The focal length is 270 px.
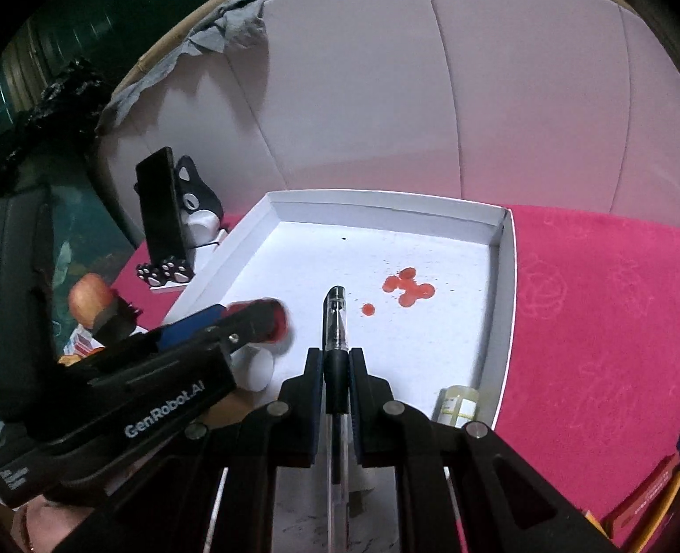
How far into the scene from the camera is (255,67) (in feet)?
0.637

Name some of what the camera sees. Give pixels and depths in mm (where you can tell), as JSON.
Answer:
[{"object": "clear pen", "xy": [336, 335]}, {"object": "small yellowish vial", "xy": [458, 403], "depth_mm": 125}, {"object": "pink cloth", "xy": [592, 322]}]

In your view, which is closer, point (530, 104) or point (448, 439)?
point (448, 439)

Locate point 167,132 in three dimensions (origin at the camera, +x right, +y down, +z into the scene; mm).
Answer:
(-225, -191, 266)

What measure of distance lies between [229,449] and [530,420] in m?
0.163

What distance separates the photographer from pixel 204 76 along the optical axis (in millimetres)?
203

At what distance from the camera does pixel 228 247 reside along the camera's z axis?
0.258m

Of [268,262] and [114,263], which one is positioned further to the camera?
[114,263]

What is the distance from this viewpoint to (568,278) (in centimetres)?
16.5

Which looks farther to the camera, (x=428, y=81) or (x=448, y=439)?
(x=428, y=81)

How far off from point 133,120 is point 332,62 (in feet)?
0.966

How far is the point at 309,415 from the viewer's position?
0.075m

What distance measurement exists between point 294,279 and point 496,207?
0.187m

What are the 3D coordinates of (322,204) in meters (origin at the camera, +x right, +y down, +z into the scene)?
(-0.017, -0.073, 0.270)

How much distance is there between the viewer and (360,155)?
0.826 feet

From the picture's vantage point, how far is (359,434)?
0.068 metres

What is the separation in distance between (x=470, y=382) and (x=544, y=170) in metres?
0.212

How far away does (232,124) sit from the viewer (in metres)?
0.249
